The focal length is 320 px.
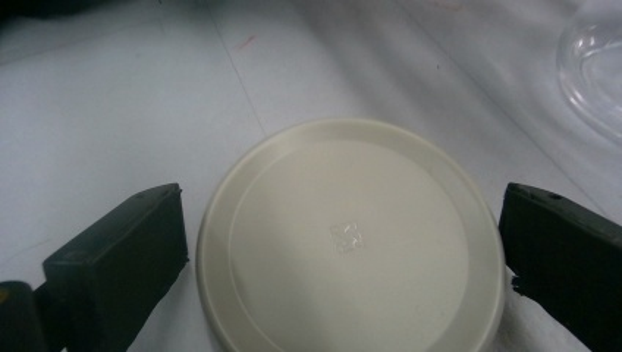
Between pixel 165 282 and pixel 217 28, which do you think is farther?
pixel 217 28

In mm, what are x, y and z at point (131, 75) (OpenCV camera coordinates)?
(-83, -46, 147)

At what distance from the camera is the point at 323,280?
0.077 m

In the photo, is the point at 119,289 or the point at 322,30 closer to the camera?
the point at 119,289

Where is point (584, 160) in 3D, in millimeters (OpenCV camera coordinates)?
(100, -5, 116)

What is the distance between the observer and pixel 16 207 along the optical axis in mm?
115

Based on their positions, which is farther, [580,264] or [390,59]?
[390,59]

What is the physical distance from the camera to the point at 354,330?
8.2cm

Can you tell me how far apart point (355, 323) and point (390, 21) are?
0.467ft

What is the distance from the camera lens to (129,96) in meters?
0.140

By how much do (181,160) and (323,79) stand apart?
2.71 inches

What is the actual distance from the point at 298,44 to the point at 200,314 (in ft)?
0.403

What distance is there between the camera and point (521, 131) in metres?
0.123

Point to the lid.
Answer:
[345, 213]

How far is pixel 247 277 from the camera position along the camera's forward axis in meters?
0.087

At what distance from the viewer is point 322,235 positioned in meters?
0.081

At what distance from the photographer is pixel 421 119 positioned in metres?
0.128

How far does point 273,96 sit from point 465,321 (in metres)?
0.107
